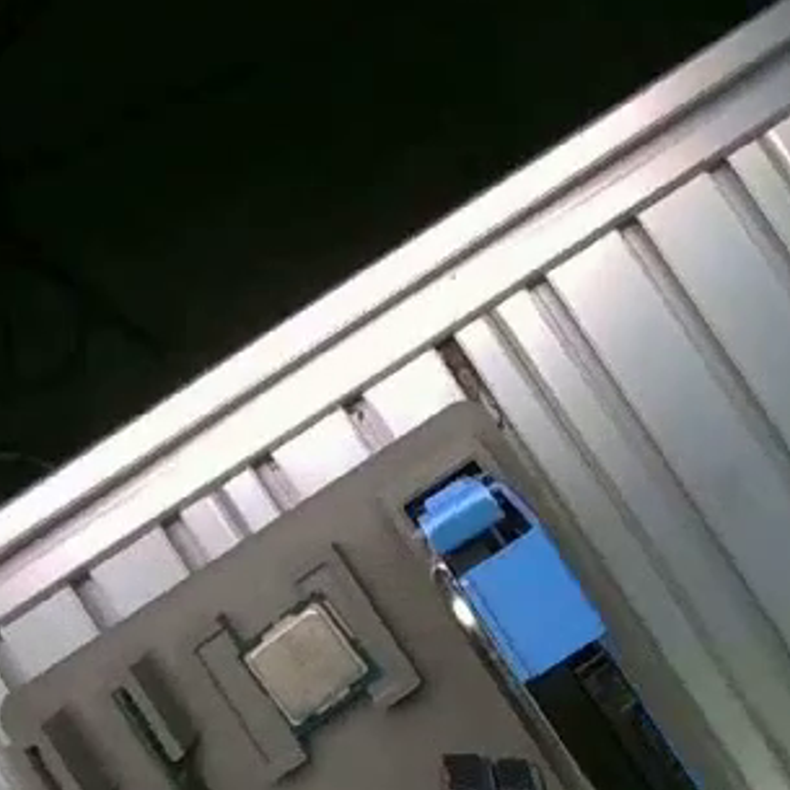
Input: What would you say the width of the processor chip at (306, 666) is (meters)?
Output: ~0.034 m
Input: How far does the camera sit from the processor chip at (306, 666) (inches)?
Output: ~13.9 in
